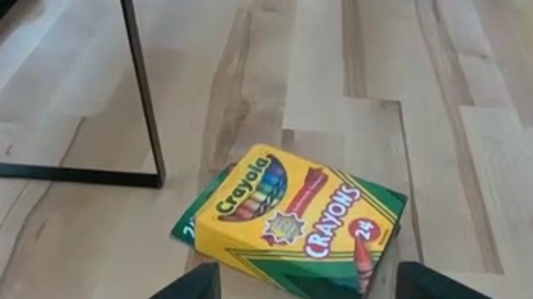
Measured across, the narrow yellow crayon box at [297, 221] comes to 10 centimeters.
The estimated depth of the narrow yellow crayon box at [297, 221] from the camera is 26 centimeters.
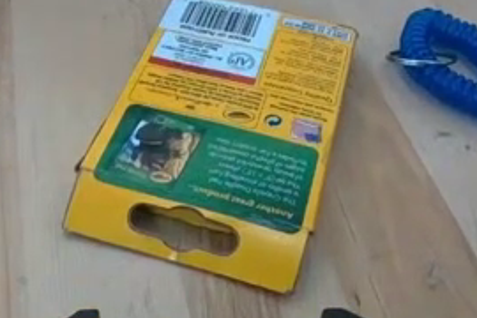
The estimated depth of the narrow yellow crayon box at [205, 156] from the camera is 17 centimeters.
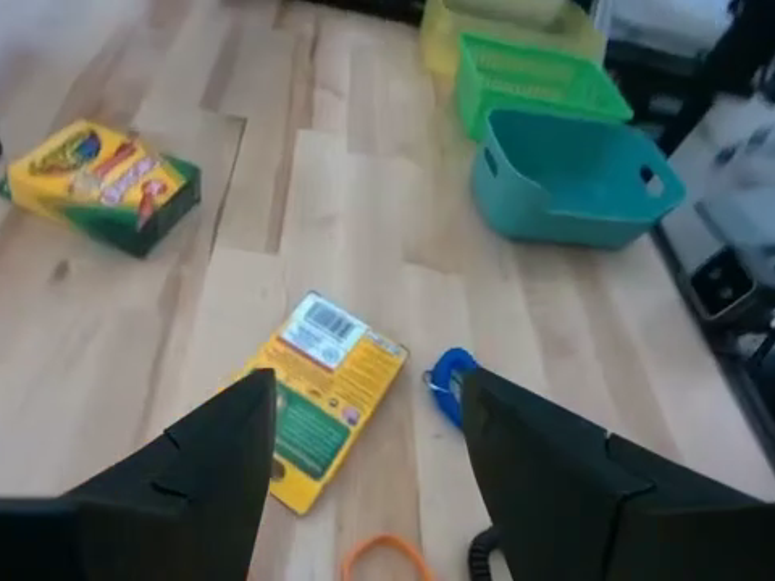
The estimated depth of the yellow-and-green cardboard crayon box at [97, 183] from the camera is 33 centimeters.
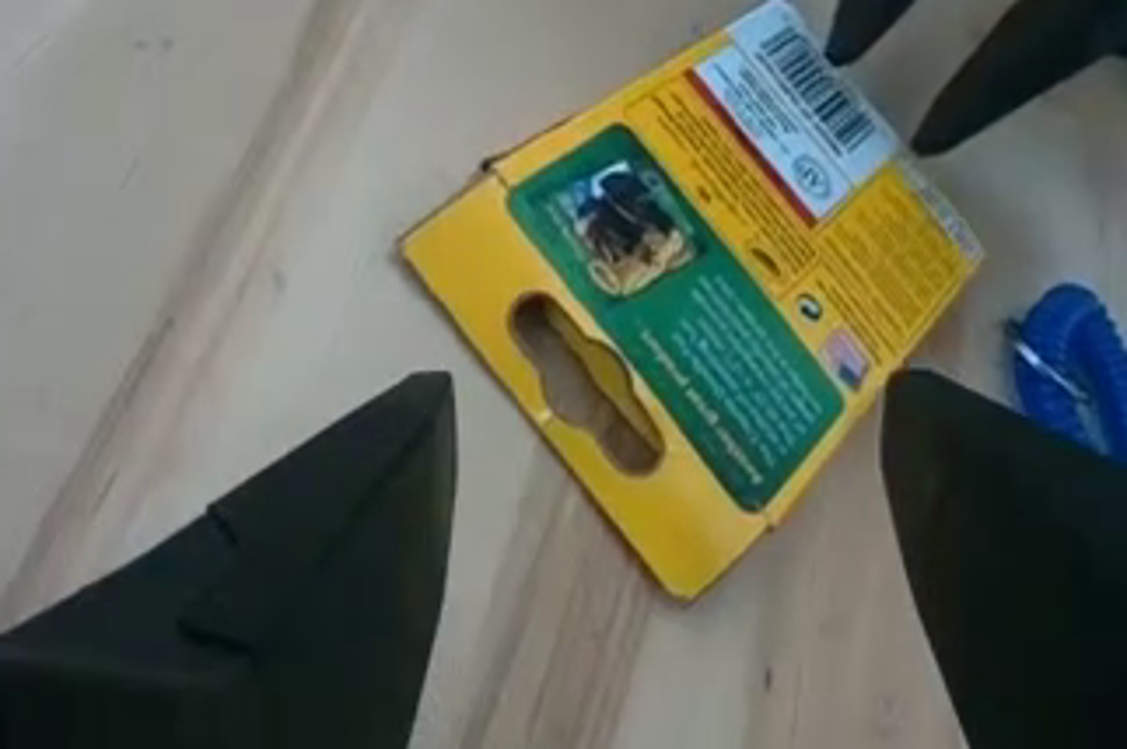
The estimated depth of the narrow yellow crayon box at [726, 236] from the camera is 20 centimeters.
